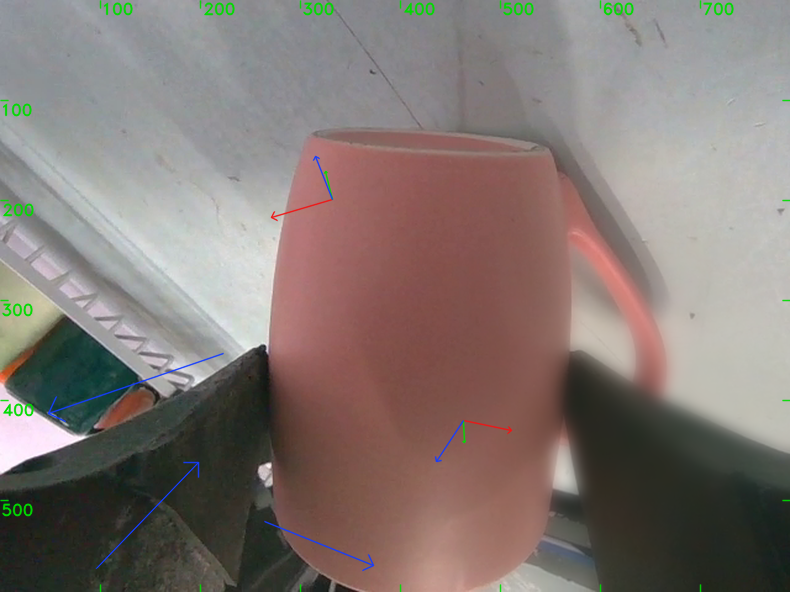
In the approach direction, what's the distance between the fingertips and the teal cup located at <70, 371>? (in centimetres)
16.0
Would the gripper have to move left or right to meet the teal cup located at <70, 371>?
left
